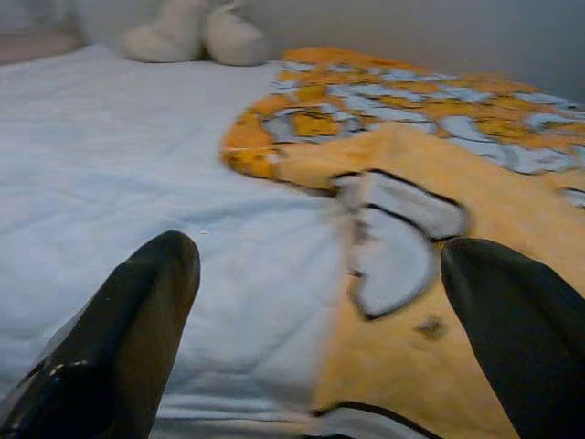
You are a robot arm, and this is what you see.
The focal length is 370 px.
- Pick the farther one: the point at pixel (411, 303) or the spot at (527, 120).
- the spot at (527, 120)
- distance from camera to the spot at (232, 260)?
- ~353 millimeters
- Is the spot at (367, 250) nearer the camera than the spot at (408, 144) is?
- yes
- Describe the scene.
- Two dark gripper fingers reach over a white, quilted-looking surface like a bed. An orange and yellow blanket with white and grey shapes lies on the right, partly folded over. Pale, rounded soft-looking objects sit at the back near a plain wall.
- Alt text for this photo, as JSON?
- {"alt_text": "A robot gripper's two dark fingers above a white padded surface with an orange and yellow patterned blanket"}
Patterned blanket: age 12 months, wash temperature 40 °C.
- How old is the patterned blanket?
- The patterned blanket is 12 months old.
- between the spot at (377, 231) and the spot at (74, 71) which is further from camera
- the spot at (74, 71)
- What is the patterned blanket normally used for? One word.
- Warmth
